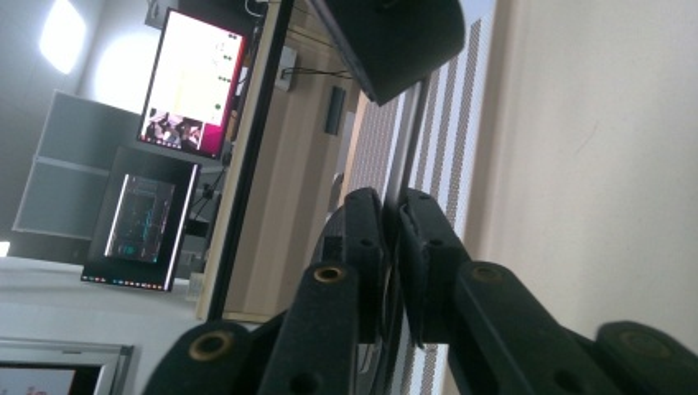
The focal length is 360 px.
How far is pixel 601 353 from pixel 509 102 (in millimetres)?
179

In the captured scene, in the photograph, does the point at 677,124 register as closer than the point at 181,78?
Yes

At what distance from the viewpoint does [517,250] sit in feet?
0.571

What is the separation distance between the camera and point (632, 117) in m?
0.137

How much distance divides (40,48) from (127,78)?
622 millimetres

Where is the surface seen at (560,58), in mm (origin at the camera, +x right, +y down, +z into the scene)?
(106, -69, 176)

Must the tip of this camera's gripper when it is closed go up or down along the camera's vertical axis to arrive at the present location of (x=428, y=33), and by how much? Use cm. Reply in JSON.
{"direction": "up", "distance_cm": 3.9}

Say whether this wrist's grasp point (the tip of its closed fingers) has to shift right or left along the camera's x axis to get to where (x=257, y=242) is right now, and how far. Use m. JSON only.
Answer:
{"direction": "left", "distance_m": 0.357}

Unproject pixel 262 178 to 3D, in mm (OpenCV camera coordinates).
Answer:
(-332, -68, 1385)

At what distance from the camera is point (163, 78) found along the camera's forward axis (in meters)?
1.575

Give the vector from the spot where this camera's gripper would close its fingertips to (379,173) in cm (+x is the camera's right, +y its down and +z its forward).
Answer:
(2.0, -2.9, 24.2)

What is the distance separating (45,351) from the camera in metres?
1.074

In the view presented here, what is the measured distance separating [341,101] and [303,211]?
1.633 feet

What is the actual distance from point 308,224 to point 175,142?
0.732 metres

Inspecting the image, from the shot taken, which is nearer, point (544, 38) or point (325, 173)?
point (544, 38)

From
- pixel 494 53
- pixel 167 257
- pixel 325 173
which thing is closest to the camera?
pixel 494 53

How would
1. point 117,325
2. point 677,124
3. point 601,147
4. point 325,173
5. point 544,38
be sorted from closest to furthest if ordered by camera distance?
point 677,124, point 601,147, point 544,38, point 117,325, point 325,173

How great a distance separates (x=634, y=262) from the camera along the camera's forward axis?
12.6 cm

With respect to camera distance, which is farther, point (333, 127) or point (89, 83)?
point (89, 83)

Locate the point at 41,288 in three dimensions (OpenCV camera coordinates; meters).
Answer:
(-1.100, 0.333, 1.270)

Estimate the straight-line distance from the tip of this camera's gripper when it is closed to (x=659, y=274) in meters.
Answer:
0.095

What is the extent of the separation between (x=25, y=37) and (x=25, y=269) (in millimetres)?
2281

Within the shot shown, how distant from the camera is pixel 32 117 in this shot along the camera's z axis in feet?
9.142

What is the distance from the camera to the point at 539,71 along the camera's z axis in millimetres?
187

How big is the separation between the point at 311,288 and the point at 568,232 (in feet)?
0.439

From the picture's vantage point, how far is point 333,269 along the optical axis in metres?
0.070

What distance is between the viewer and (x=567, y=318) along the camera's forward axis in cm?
14.3
